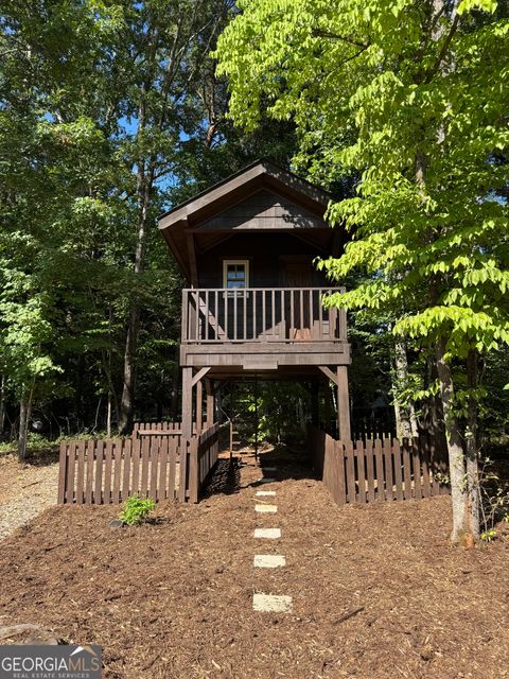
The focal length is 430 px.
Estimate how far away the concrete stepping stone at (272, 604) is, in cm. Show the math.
Edges: (252, 602), (292, 604)
Real size ≈ 37.7 cm
Size in pixels = √((292 - 252)² + (604 - 602)²) = 40 px
Distance from the camera = focal length × real size / size in pixels = 430 × 37.7 / 40 = 405.3 cm
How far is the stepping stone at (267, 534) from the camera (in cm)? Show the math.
Edges: (253, 534), (281, 534)
Real size ≈ 39.2 cm
Size in pixels = 281 - 253 = 28 px
Distance from the camera = focal length × real size / size in pixels = 430 × 39.2 / 28 = 602.0 cm
